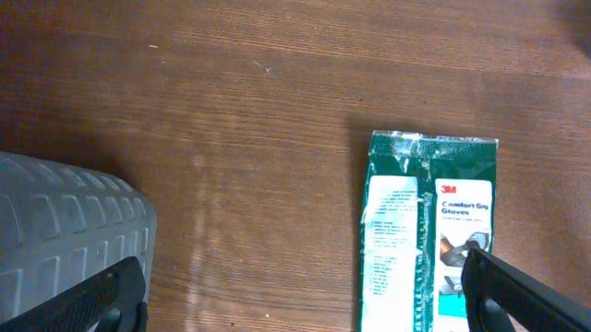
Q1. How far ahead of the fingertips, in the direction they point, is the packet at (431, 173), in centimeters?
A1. 19.7

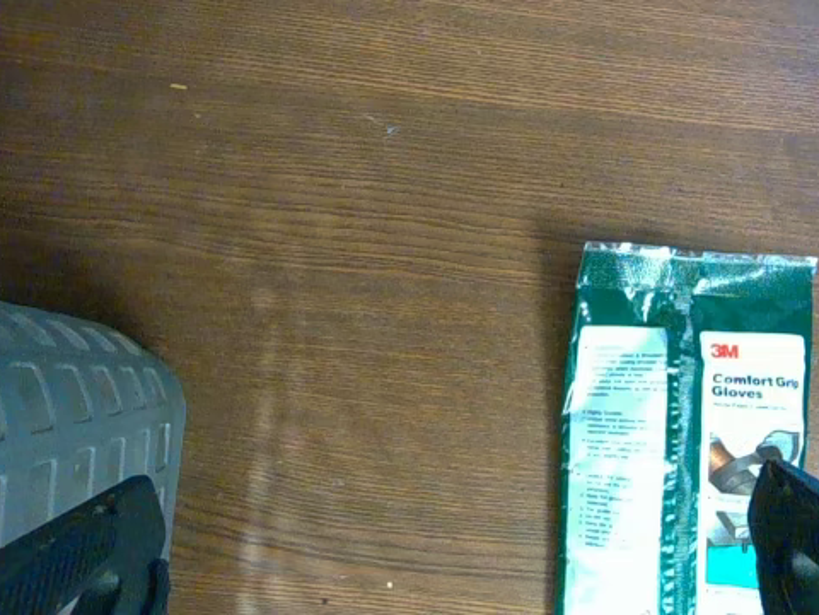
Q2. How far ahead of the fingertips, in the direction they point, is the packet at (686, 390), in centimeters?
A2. 17.7

